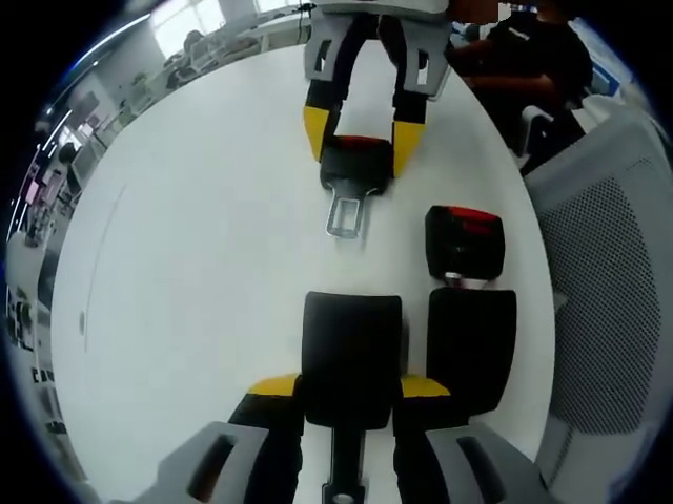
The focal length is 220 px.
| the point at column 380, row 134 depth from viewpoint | 7.0 in |
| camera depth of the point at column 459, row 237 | 4.5 in |
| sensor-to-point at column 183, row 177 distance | 7.1 in |
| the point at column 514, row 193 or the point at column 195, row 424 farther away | The point at column 514, row 193 |
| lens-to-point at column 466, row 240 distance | 4.5 in |
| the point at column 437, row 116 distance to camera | 7.4 in |
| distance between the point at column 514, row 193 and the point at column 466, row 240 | 4.5 in |
